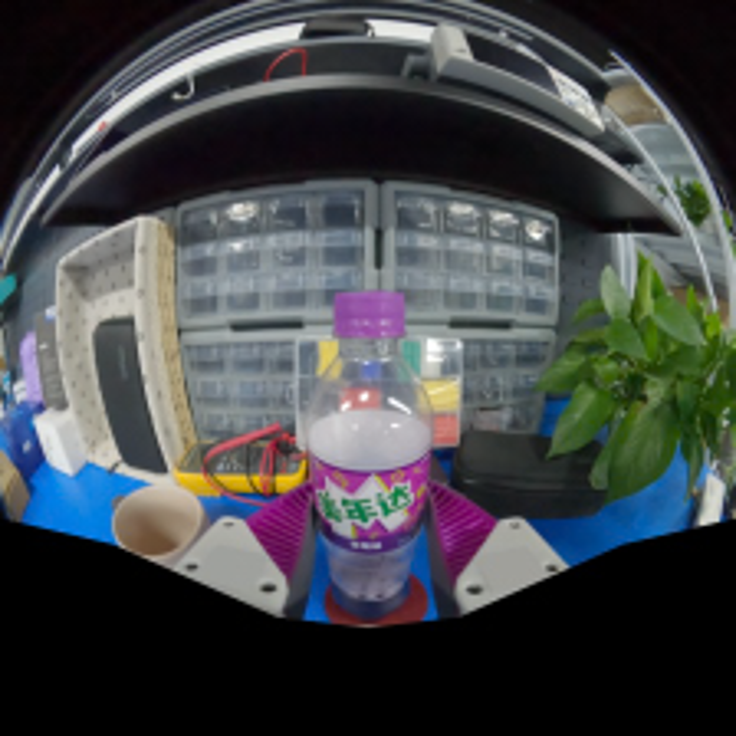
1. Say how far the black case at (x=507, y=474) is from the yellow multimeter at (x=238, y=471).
0.298 meters
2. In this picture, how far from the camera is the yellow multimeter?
0.298 meters
